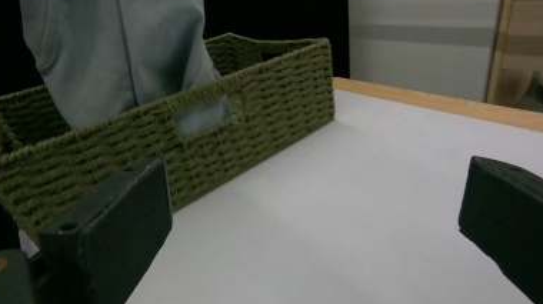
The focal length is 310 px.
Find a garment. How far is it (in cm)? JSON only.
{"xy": [120, 42], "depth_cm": 30.1}
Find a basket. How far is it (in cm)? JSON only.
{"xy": [199, 142], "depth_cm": 33.2}
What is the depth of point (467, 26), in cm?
127.4
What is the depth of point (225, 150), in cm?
35.6
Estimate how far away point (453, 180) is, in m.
0.31
